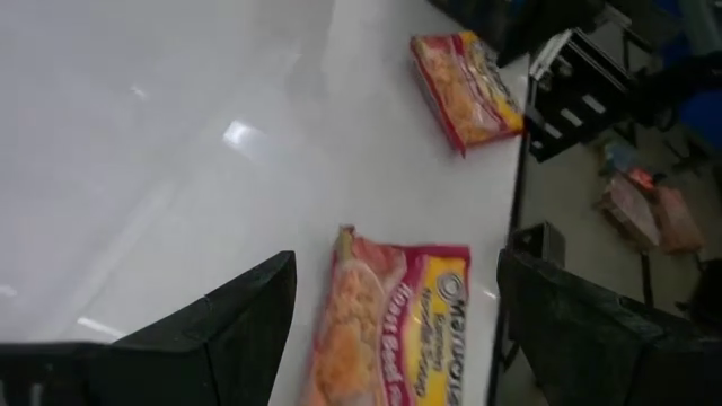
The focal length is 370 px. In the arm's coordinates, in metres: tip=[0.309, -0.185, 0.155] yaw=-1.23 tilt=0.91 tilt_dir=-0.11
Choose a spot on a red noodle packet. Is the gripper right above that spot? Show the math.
Red noodle packet: at (389, 321)
Going straight down, the gripper lands at: (260, 328)
Error right in the image: about 0.070 m
Error up in the image: about 0.004 m
Image right, in the arm's axes = (cos(yaw), sin(yaw)) = (cos(-1.23), sin(-1.23)) = (0.334, -0.942)
Image up, in the arm's axes = (-sin(yaw), cos(yaw)) = (0.942, 0.334)
Move = error right * image right + error up * image up = 0.070 * (0.334, -0.942) + 0.004 * (0.942, 0.334) = (0.027, -0.065) m
New position = tip + move = (0.309, -0.185) + (0.027, -0.065) = (0.336, -0.250) m
Distance to move = sqrt(0.027^2 + (-0.065)^2) = 0.070 m
Lined up (within 0.02 m)? 0.070 >= 0.02, so no
